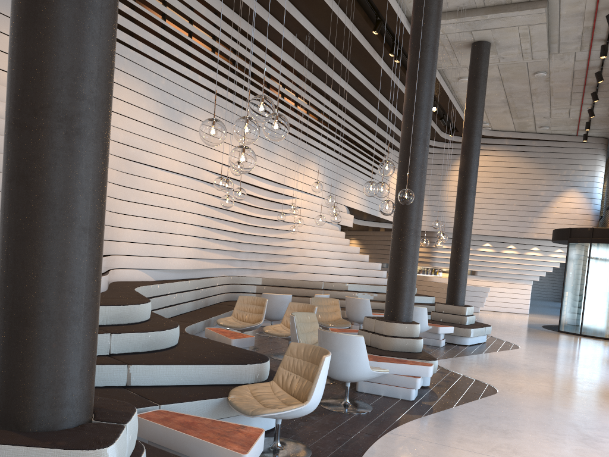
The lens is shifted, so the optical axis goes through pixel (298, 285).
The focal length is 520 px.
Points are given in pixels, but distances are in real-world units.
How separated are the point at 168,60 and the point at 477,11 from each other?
572 centimetres

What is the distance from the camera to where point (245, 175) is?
9553 mm

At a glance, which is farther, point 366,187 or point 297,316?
point 297,316

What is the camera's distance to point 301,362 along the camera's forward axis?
4097 millimetres

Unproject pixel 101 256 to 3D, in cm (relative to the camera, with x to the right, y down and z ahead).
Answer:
(-79, -11, 211)

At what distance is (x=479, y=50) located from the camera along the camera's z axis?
34.3 feet

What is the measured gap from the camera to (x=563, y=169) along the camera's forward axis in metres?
17.4

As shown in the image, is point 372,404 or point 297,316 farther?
point 297,316

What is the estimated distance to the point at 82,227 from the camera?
198 cm

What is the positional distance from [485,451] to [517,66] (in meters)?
10.5

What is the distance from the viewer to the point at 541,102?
1422 centimetres

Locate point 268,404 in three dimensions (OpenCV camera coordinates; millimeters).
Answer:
(-217, 865, 3811)

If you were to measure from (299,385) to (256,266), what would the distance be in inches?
298

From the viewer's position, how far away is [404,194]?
538 cm

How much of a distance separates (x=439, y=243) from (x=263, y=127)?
7.02 metres

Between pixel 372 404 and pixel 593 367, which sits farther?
pixel 593 367

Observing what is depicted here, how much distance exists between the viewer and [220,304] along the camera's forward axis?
10.3 metres

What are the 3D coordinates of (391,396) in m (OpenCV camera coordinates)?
(1.01, 1.20, 5.68)

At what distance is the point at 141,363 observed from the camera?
391cm

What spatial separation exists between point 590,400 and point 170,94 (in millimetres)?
6853

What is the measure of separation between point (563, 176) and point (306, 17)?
11.8m

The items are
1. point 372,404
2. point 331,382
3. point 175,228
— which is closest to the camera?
point 372,404

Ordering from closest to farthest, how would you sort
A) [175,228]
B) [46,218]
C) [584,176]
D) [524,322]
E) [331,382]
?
[46,218] < [331,382] < [175,228] < [524,322] < [584,176]
